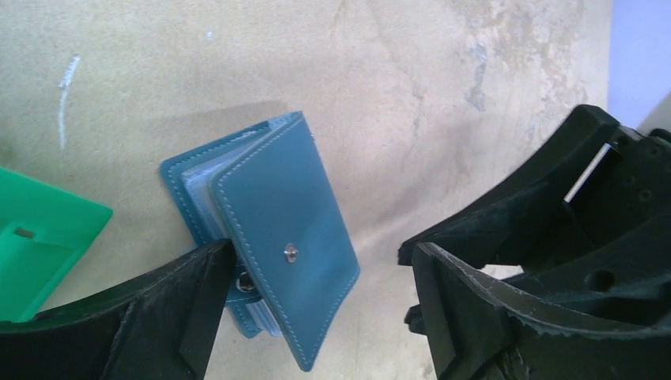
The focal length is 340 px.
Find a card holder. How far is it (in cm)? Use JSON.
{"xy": [248, 184], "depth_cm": 13.5}
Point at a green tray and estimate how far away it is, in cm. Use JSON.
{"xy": [52, 222], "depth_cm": 9.4}
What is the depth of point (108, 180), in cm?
14.0
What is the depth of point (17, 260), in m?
0.093
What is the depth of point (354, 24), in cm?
20.8
